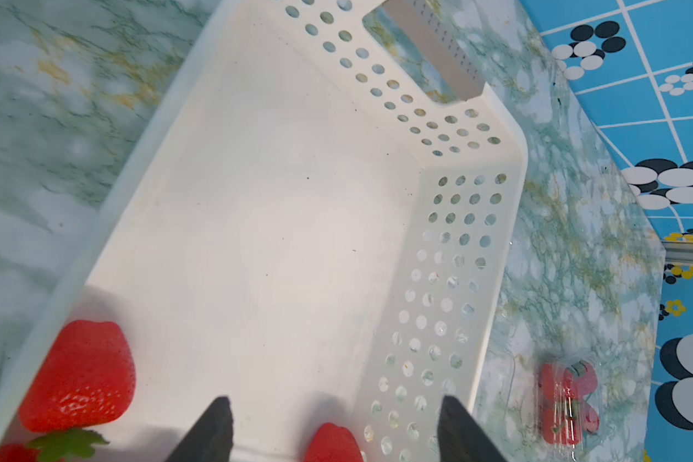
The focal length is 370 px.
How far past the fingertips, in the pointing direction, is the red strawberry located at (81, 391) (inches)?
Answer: 1.6 in
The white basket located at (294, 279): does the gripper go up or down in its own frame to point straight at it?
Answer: Down
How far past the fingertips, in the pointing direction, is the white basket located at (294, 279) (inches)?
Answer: 5.4 in
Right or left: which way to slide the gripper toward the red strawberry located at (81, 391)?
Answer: Left
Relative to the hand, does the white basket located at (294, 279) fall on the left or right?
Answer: Left
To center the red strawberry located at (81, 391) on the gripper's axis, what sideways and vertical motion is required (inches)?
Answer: 3.9 in to the left, 1.6 in down
